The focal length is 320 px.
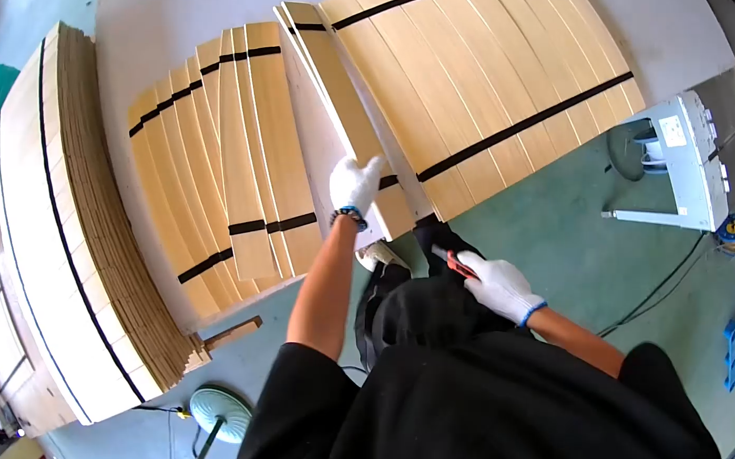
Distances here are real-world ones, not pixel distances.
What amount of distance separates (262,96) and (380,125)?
24.2 centimetres

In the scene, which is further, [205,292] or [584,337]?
[205,292]

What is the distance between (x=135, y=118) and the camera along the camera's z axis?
587 millimetres

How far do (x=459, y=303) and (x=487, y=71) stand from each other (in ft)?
1.534

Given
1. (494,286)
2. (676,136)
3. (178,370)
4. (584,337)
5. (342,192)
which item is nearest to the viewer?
(584,337)

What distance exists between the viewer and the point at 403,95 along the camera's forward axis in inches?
22.97

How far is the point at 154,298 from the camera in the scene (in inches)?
25.29

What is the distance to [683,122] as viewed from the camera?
26.45 inches

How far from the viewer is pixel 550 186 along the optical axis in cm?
135.6

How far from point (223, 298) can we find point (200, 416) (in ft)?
4.527

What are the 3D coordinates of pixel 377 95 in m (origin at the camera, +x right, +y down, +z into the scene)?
(0.016, -0.258, 0.587)

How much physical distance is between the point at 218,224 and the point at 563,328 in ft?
2.026

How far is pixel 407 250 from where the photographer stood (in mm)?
1419

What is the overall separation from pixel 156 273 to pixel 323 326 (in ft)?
1.740

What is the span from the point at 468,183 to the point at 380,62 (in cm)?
29.9

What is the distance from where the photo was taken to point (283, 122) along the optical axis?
0.584 m

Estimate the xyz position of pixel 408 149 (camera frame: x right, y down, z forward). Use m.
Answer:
(0.077, -0.153, 0.597)

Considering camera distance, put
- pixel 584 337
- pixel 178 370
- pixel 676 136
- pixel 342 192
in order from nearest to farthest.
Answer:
pixel 584 337, pixel 342 192, pixel 178 370, pixel 676 136

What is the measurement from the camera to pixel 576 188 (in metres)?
1.362

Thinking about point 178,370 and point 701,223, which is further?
point 701,223

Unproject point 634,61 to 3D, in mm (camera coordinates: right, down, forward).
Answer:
(769, -513, 605)

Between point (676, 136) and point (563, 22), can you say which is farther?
point (676, 136)

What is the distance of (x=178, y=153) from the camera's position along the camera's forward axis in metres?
0.582
